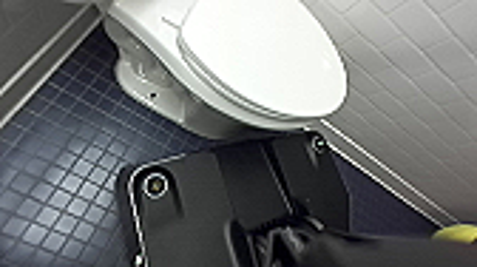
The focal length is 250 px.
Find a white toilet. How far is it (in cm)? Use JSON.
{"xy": [228, 63], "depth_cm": 52.8}
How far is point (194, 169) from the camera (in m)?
0.645
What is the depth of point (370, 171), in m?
1.383
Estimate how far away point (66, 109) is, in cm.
79.9
